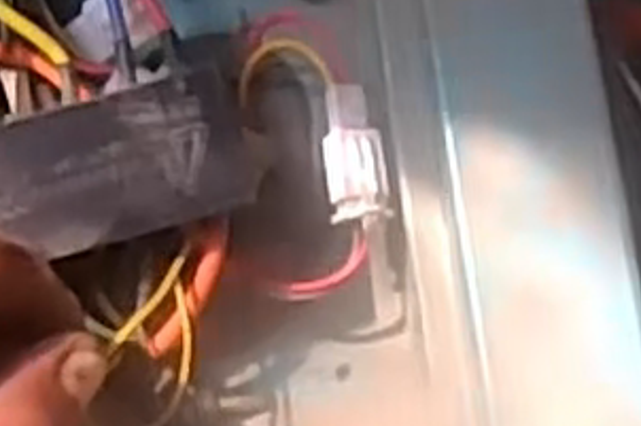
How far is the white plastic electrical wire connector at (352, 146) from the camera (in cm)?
37.0
